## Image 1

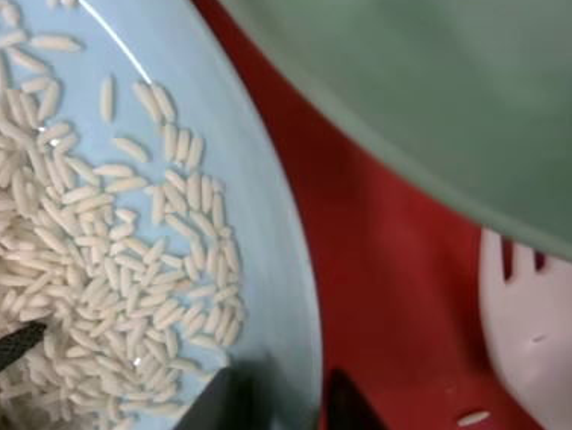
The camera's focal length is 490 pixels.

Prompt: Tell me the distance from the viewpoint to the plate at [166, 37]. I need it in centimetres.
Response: 7.9 cm.

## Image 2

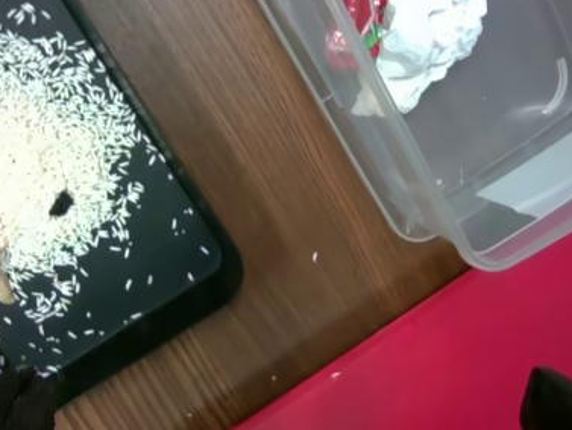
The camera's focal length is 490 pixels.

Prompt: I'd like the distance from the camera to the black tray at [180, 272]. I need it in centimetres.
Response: 31.6 cm.

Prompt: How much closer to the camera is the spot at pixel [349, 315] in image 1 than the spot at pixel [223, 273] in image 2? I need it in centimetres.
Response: 22.4 cm.

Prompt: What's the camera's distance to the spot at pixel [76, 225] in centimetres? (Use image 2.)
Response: 29.8 cm.

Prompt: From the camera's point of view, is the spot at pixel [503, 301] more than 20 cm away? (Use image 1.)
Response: No.

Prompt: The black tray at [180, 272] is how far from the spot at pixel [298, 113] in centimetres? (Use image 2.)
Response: 12.6 cm.

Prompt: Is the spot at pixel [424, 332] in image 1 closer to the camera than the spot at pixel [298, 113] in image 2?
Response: Yes.

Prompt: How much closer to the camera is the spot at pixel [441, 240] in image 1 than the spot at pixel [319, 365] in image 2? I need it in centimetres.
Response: 25.6 cm.

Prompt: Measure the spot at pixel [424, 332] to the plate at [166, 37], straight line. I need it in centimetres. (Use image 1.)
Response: 7.2 cm.

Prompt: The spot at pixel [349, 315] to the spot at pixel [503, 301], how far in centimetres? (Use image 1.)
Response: 2.8 cm.

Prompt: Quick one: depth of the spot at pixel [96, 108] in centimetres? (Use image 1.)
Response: 8.3 cm.

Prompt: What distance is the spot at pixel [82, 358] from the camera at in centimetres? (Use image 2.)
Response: 31.3 cm.

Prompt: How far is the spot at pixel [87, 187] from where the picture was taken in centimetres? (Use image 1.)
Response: 8.4 cm.

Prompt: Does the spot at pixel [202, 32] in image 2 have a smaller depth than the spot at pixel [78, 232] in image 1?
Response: No.

